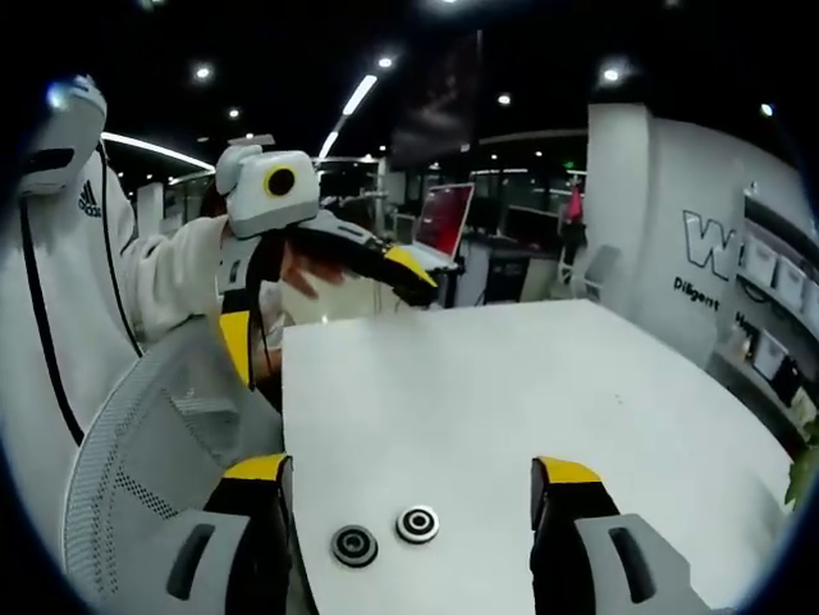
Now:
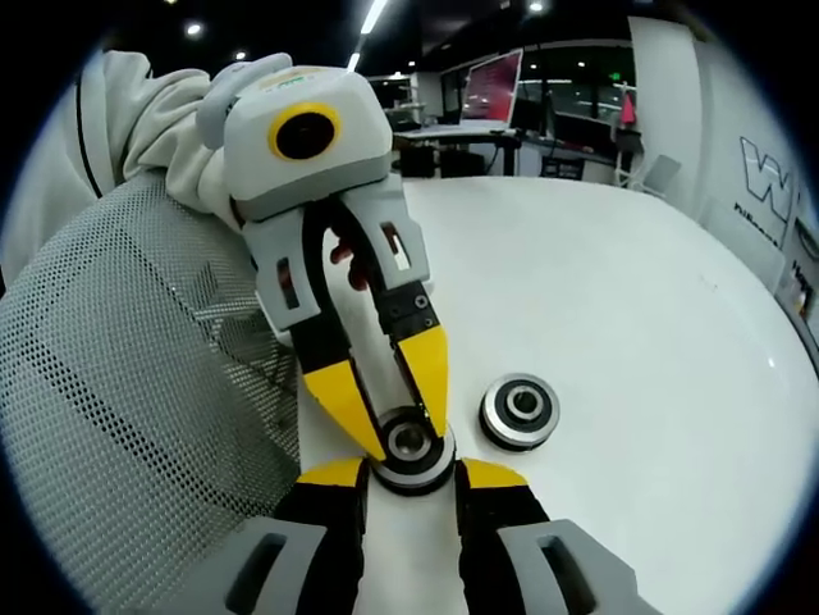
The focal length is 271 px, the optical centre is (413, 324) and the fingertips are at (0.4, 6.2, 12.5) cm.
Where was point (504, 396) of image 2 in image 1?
[407, 518]
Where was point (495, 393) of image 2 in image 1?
[403, 516]
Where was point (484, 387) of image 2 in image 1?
[399, 511]
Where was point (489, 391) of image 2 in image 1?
[400, 515]
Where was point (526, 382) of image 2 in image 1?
[420, 510]
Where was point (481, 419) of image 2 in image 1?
[396, 528]
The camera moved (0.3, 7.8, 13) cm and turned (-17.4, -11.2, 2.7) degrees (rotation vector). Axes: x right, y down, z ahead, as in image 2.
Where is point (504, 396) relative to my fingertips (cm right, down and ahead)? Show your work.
In image 1: (407, 518)
Lens distortion: too large to triangulate
Estimated depth ≈ 13.0 cm
Right of the camera ≈ 4.7 cm
Down from the camera ≈ 3.7 cm
From the fingertips = (right, down, depth) − fingertips = (4.7, 3.7, 13.0) − (0.4, 6.2, 12.5) = (4.3, -2.5, 0.5) cm
Would the fingertips close on that exact spot? no
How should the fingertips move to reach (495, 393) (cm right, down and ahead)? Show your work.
In image 1: (403, 516)
Lens distortion: too large to triangulate
Estimated depth ≈ 13.2 cm
Right of the camera ≈ 4.3 cm
Down from the camera ≈ 3.6 cm
From the fingertips = (right, down, depth) − fingertips = (4.3, 3.6, 13.2) − (0.4, 6.2, 12.5) = (3.9, -2.6, 0.7) cm
Would the fingertips close on that exact spot? no
